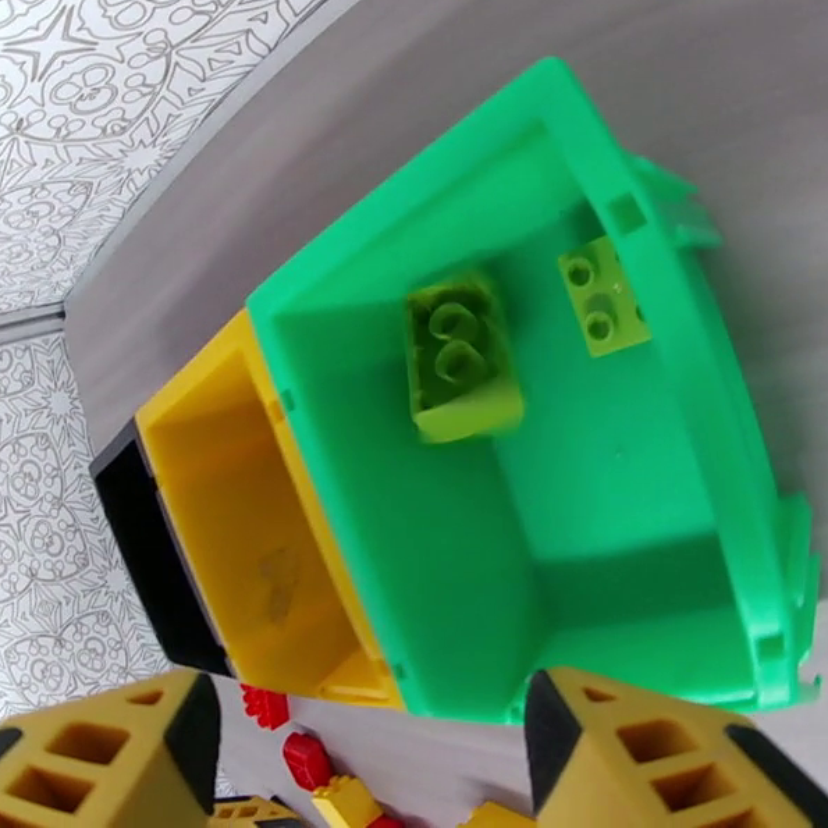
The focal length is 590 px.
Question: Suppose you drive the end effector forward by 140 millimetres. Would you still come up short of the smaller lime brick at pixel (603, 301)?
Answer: No.

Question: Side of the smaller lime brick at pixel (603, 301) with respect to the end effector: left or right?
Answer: Right.

